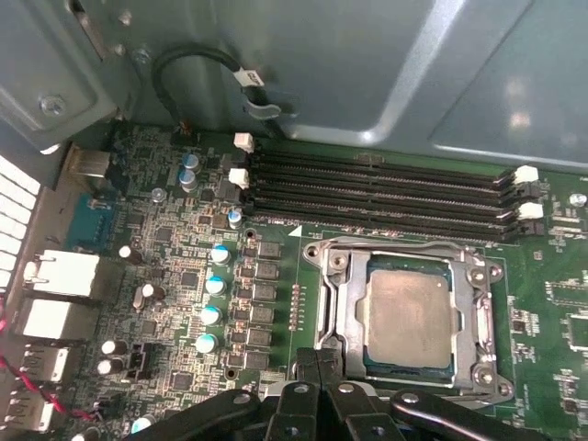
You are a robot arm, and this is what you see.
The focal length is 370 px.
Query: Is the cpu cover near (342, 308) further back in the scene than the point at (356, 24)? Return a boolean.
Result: true
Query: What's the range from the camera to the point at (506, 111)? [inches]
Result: Roughly 6.6 inches.
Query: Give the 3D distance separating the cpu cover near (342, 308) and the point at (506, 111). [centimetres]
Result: 11.9 centimetres
